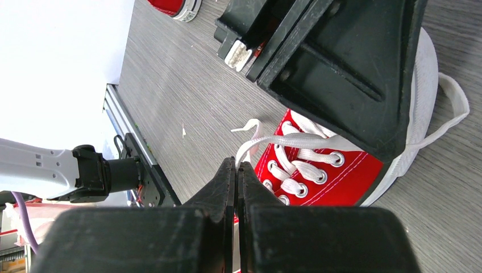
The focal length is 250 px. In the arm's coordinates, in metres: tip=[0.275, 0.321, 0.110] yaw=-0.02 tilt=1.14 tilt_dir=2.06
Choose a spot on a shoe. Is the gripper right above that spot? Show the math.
Shoe: at (314, 169)
Spot straight below the gripper: (281, 162)
Error right in the image ~ 0.026 m
Error up in the image ~ -0.003 m
Image right, in the arm's axes = (cos(yaw), sin(yaw)) = (cos(-0.02), sin(-0.02)) = (1.000, -0.020)
Image up, in the arm's axes = (-sin(yaw), cos(yaw)) = (0.020, 1.000)
Move = error right * image right + error up * image up = 0.026 * (1.000, -0.020) + (-0.003) * (0.020, 1.000) = (0.026, -0.004) m
Target = tip + move = (0.275, 0.321) + (0.026, -0.004) = (0.301, 0.317) m
Distance to move = sqrt(0.026**2 + (-0.004)**2) = 0.026 m
Lined up (within 0.02 m)? 0.026 >= 0.02, so no
